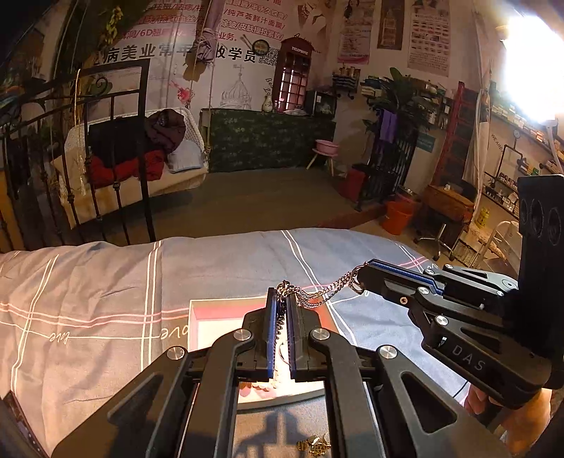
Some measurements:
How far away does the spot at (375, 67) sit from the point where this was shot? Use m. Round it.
2.1 m
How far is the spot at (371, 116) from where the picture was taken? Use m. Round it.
2.4 m
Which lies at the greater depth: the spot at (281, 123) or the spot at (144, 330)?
The spot at (281, 123)
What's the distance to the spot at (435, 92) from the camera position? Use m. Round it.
1.6 m
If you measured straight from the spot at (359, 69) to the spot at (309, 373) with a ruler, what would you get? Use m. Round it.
3.5 m
